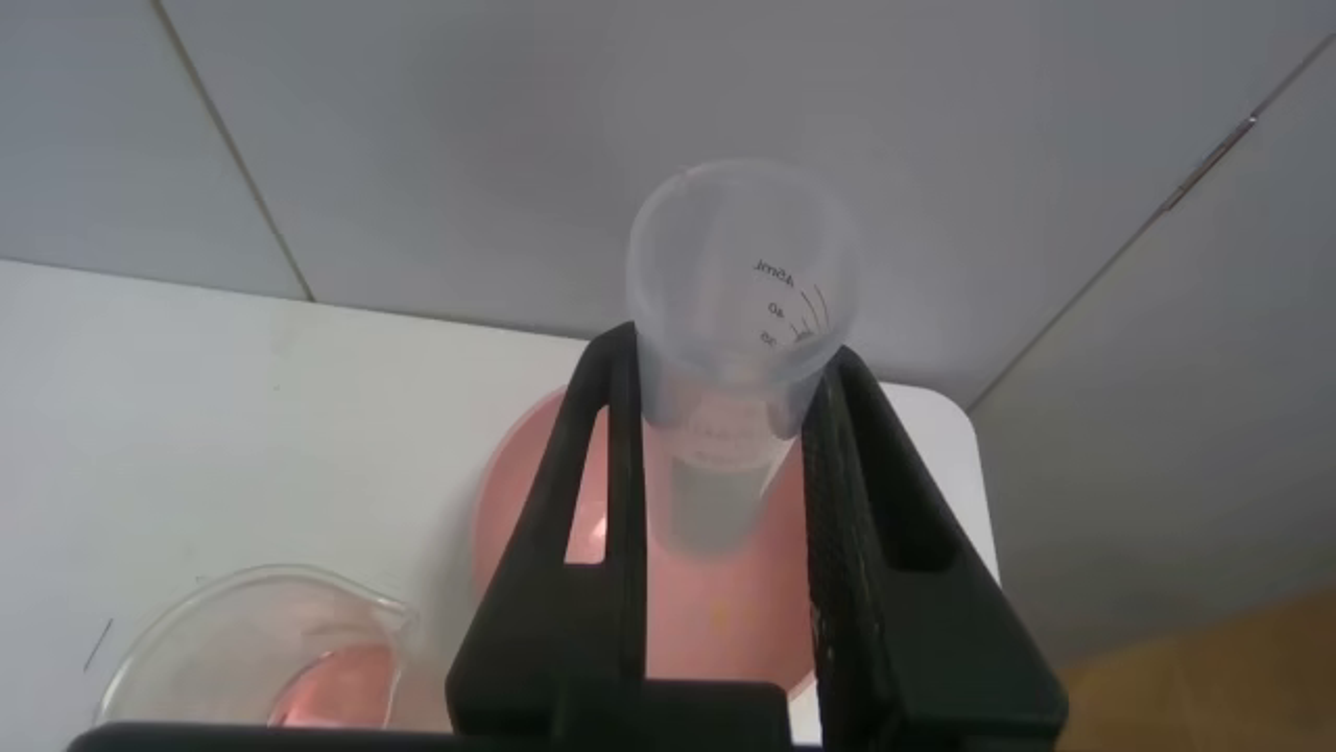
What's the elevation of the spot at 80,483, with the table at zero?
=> It's 0 millimetres up.
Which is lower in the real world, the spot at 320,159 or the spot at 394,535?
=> It's the spot at 394,535.
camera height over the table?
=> It's 320 millimetres up.
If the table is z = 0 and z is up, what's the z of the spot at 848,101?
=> It's 170 millimetres up.
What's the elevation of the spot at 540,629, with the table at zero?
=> Its height is 243 millimetres.
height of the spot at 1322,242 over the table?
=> Its height is 143 millimetres.
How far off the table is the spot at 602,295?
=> It's 41 millimetres up.
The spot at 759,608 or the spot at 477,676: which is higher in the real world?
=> The spot at 477,676 is higher.
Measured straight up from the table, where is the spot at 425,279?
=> It's 33 millimetres up.
